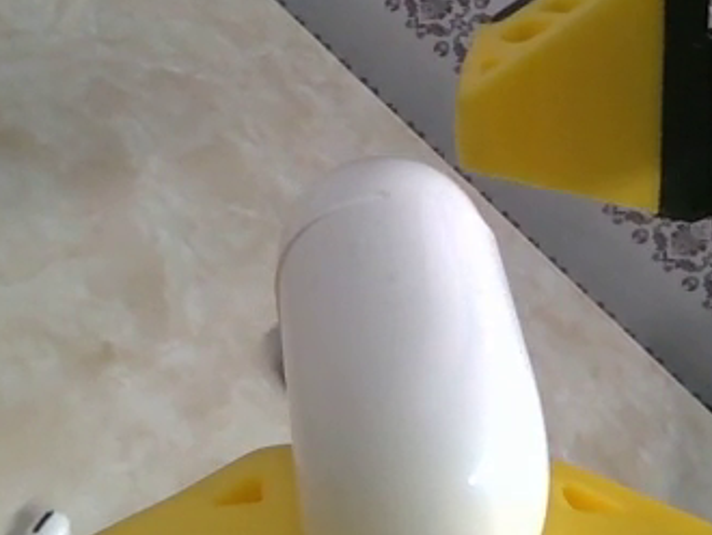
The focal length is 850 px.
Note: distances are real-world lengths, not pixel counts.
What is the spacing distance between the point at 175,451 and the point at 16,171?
161mm

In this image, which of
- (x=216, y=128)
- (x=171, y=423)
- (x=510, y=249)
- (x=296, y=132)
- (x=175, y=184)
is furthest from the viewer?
(x=510, y=249)

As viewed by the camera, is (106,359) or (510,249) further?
(510,249)

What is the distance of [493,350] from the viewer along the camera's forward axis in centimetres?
6.8

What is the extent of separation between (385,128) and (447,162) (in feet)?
0.379

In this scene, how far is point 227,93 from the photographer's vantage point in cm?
57.2

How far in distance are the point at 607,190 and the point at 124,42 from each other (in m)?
0.432

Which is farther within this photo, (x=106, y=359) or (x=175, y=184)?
(x=175, y=184)

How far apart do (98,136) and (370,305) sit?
1.417 ft

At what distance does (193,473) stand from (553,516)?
31.5 centimetres

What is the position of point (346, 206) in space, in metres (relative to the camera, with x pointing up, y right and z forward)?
(0.006, -0.001, 0.076)

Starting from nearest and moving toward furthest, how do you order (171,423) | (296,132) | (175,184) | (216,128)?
(171,423)
(175,184)
(216,128)
(296,132)

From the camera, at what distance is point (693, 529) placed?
0.073 meters

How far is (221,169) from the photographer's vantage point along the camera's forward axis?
20.27 inches

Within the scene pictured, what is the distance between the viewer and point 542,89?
0.165 m

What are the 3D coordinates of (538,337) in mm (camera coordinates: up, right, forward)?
(-49, 130, 602)

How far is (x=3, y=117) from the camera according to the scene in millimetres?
439

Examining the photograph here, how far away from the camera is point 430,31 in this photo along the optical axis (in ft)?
2.393

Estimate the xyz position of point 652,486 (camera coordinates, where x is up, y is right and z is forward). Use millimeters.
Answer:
(-145, 198, 565)

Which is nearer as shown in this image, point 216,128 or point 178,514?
point 178,514

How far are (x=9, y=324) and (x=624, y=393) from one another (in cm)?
43.3

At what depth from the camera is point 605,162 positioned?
17.9 centimetres

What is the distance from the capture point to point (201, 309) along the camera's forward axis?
17.08 inches
